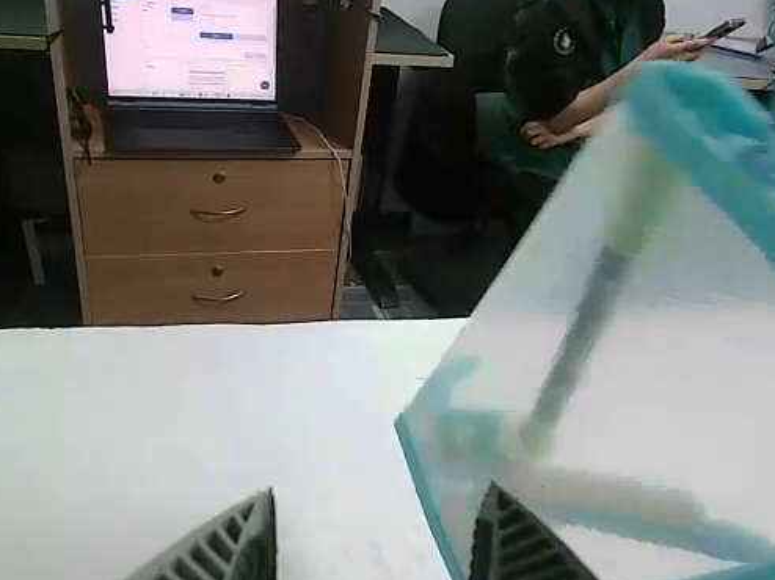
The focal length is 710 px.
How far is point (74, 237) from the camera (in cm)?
126.9
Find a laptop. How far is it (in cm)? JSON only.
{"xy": [192, 49], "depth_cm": 134.1}
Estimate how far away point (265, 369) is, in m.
0.54
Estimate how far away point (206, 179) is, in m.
1.27
